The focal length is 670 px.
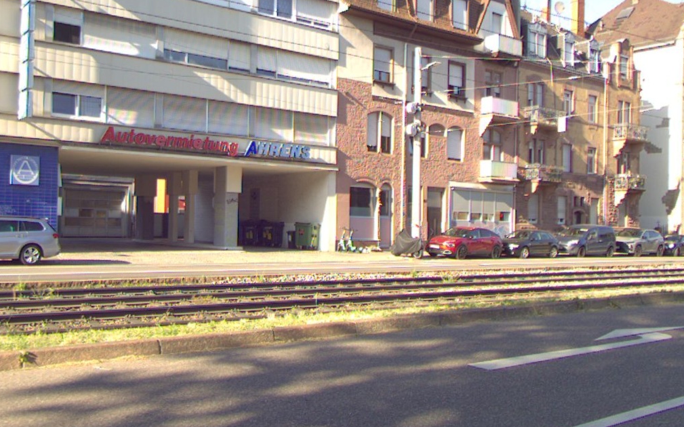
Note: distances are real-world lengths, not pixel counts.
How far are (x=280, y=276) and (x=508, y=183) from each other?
30012 mm

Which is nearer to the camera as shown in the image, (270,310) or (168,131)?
(270,310)

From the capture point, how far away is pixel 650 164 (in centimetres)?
5876

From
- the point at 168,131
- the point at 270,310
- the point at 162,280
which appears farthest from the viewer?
the point at 168,131

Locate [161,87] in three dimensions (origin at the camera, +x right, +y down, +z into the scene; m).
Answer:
(-7.61, -5.11, 27.38)

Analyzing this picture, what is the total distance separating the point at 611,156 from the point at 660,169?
9.17m

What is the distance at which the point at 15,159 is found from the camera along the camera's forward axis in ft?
76.4

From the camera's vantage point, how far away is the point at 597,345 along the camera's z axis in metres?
8.01

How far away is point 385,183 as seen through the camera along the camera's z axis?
3669 cm

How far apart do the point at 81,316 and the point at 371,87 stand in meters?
27.7

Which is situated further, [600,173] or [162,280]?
[600,173]

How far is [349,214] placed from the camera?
35.0 metres

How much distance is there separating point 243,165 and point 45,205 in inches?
473

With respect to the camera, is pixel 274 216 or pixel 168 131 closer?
pixel 168 131

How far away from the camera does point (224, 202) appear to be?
1243 inches

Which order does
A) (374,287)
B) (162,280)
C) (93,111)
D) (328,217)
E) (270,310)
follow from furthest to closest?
(328,217), (93,111), (374,287), (162,280), (270,310)

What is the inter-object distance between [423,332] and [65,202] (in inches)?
1544

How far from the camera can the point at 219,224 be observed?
3153 cm

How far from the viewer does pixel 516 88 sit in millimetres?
44070

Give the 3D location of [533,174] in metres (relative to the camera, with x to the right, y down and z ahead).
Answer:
(11.51, -2.33, 43.63)

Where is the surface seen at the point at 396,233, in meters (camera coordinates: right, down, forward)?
(2.42, 0.90, 32.09)

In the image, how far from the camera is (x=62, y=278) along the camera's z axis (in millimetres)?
13416

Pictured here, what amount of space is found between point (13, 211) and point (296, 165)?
14.5m
